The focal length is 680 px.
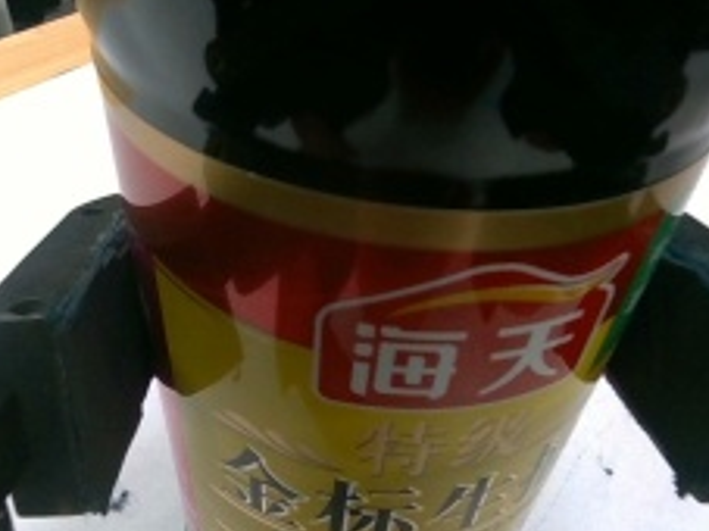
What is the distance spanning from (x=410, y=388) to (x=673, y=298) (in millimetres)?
42

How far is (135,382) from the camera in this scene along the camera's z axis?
0.085 meters

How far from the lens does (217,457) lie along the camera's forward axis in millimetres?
71

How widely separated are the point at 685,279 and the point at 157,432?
14.5 centimetres

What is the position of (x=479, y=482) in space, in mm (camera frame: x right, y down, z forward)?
(12, 22, 68)

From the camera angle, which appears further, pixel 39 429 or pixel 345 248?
pixel 39 429

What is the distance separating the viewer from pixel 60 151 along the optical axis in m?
0.282

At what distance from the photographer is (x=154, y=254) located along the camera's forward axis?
60 millimetres

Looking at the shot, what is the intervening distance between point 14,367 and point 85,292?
0.034ft

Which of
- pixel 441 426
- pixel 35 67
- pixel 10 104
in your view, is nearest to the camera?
pixel 441 426

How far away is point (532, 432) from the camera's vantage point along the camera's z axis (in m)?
0.066

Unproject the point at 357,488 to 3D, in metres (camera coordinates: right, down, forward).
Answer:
(0.000, 0.022, 0.066)

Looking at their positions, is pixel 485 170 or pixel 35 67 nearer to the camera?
pixel 485 170

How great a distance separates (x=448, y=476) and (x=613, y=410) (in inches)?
5.99

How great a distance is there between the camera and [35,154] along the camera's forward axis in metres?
0.279

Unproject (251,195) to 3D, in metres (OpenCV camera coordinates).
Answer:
(-0.007, -0.005, 0.048)

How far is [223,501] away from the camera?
3.03 inches

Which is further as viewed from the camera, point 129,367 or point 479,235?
point 129,367

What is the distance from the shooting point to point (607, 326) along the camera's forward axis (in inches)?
2.42

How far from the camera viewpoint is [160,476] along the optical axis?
0.173 metres

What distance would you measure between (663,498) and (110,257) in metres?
0.162

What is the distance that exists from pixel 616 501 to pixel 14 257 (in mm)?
204

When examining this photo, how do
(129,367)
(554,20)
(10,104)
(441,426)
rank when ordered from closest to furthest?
(554,20) → (441,426) → (129,367) → (10,104)
